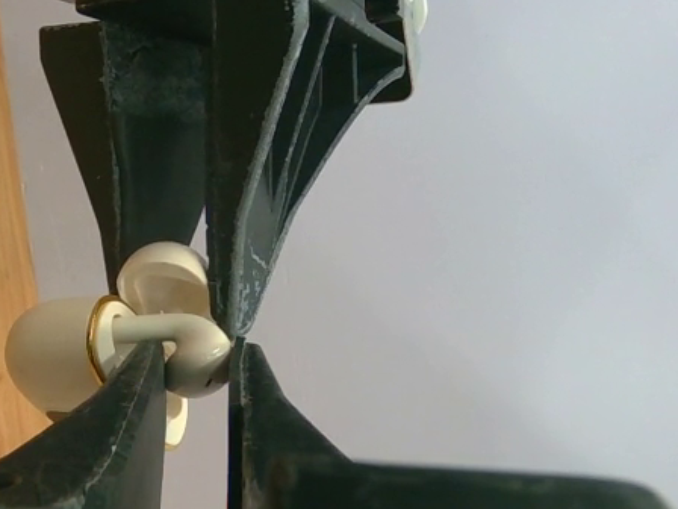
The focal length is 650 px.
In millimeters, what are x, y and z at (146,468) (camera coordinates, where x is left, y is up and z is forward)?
(30, -33, 95)

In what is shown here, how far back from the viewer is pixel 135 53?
0.162 meters

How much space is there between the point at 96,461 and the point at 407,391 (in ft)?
1.769

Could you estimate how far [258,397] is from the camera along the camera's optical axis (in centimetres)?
10.4

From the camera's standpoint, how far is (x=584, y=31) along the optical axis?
0.604m

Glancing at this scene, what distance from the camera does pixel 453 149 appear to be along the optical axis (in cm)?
59.9

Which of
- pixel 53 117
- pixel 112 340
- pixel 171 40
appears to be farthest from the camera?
pixel 53 117

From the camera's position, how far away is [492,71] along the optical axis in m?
0.600

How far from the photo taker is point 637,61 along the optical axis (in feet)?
1.989

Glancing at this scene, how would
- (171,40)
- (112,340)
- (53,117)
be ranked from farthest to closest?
(53,117), (171,40), (112,340)

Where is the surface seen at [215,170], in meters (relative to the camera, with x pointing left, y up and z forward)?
(0.028, 0.019, 0.145)

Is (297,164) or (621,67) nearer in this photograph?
(297,164)

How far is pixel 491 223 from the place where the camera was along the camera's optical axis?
0.601 metres

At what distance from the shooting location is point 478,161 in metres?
0.600

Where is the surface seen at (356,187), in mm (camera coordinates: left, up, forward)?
(-12, 60, 595)

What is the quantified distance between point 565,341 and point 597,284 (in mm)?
56

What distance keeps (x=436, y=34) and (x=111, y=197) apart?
19.49 inches

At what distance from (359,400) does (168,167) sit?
0.457 m

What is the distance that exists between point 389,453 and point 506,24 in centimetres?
38.7

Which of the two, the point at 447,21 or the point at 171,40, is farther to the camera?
the point at 447,21

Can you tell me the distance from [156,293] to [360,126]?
1.535 feet

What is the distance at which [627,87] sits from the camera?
606 mm

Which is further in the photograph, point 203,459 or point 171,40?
point 203,459
